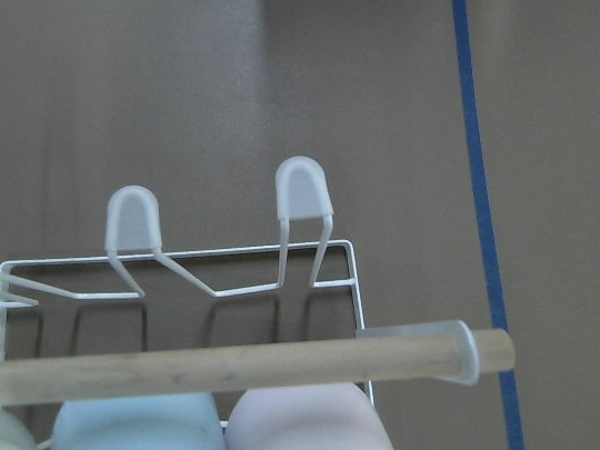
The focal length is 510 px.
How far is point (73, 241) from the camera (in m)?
0.347
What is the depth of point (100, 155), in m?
0.365
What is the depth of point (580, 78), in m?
0.384
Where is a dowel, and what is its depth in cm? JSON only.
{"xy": [48, 380], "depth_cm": 15.8}
